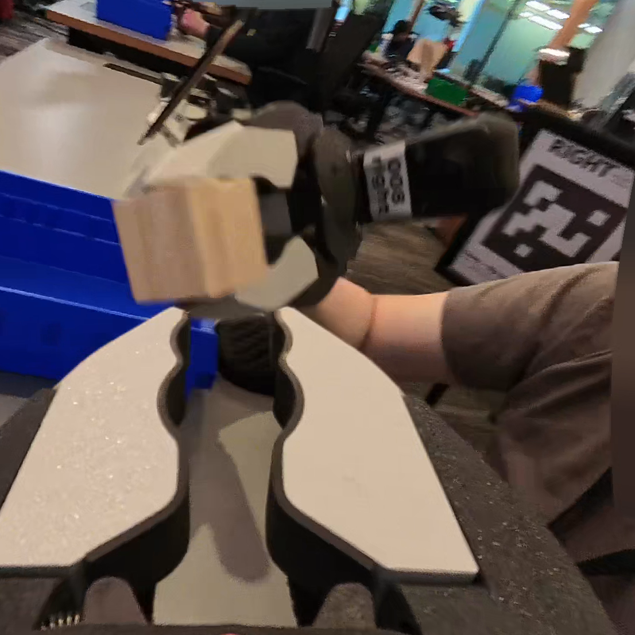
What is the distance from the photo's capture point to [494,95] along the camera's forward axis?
5.25m

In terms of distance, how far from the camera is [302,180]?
0.821ft

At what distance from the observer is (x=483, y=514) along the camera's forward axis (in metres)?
0.07

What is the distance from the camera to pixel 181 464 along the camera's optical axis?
0.07m

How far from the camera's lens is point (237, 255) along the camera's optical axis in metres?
0.17

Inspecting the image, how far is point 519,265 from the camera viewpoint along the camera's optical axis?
0.88 meters

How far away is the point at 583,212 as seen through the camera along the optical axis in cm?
81.6

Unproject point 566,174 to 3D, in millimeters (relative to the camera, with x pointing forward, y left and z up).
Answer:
(813, -363, 215)

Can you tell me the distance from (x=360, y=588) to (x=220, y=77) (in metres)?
2.03

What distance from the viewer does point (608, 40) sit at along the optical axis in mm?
5756

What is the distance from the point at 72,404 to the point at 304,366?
4.9cm

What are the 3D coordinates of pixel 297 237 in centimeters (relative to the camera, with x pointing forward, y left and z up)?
(23.7, 1.5, 3.9)

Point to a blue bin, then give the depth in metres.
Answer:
(18,268), 0.487 metres

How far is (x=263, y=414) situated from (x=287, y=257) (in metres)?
0.28

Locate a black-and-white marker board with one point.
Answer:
(566,220)
